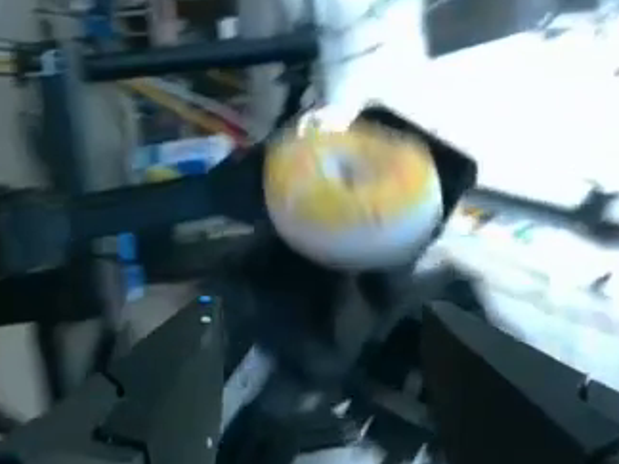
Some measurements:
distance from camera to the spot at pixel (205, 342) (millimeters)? approximately 85 millimeters
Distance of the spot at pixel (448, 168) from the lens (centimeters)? approximately 27.9 centimeters
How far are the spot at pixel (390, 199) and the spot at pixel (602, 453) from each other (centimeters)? approximately 12.4 centimeters
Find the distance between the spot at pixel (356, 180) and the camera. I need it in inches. approximately 7.2 inches
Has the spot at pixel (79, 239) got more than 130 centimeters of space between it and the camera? no
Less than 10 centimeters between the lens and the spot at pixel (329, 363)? no
